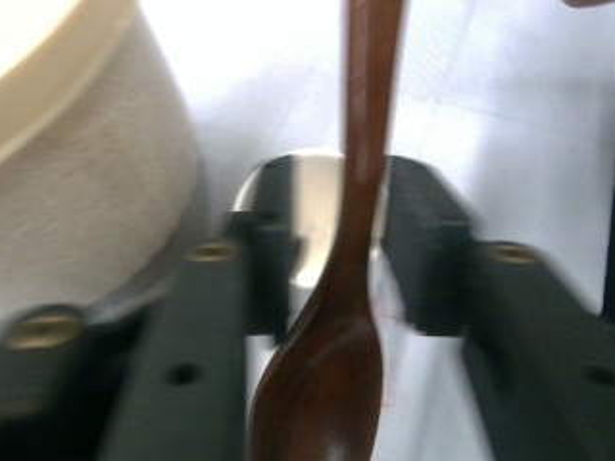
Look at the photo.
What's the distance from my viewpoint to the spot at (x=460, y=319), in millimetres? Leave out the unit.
86
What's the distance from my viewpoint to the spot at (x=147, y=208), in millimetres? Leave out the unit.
200
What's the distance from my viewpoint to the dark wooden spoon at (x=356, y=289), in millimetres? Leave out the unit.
100
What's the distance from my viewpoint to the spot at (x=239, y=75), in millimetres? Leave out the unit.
301
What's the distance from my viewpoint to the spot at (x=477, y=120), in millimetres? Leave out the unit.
263
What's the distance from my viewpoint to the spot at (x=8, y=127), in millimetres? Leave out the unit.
110
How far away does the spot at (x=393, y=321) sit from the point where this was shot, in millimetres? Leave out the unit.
211
